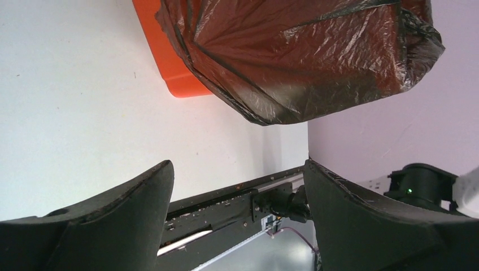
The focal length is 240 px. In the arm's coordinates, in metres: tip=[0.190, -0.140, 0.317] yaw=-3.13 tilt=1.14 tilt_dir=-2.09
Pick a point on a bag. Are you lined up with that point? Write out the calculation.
Bag: at (298, 59)
Going straight down, the gripper lands at: (85, 152)
Error right in the image ≈ 0.064 m
Error up in the image ≈ 0.080 m
Image right, in the arm's axes = (cos(yaw), sin(yaw)) = (cos(-3.13), sin(-3.13)) = (-1.000, -0.012)
Image up, in the arm's axes = (-sin(yaw), cos(yaw)) = (0.012, -1.000)
Move = error right * image right + error up * image up = 0.064 * (-1.000, -0.012) + 0.080 * (0.012, -1.000) = (-0.063, -0.081) m
Goal = tip + move = (0.190, -0.140) + (-0.063, -0.081) = (0.127, -0.221) m
Length of the move = sqrt((-0.063)^2 + (-0.081)^2) = 0.103 m
Lined up (within 0.02 m)? 0.103 >= 0.02, so no
